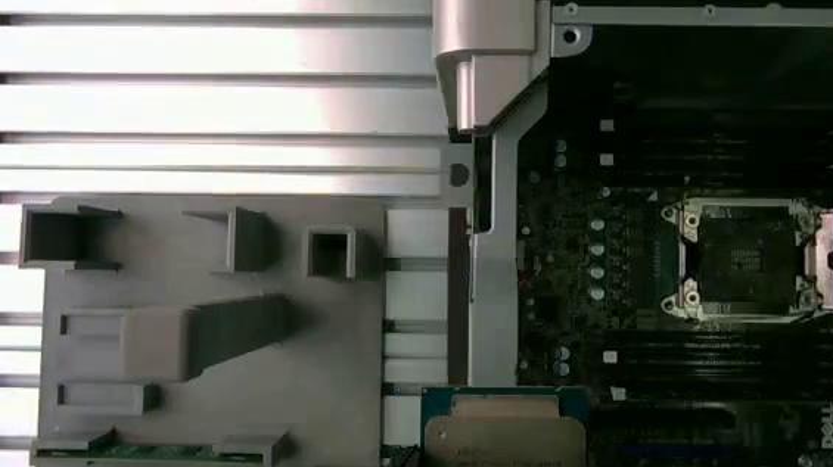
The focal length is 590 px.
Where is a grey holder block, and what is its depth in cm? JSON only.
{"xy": [83, 397], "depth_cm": 35.8}
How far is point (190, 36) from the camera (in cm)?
38.5
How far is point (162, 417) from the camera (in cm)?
36.7
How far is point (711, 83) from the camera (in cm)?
30.3
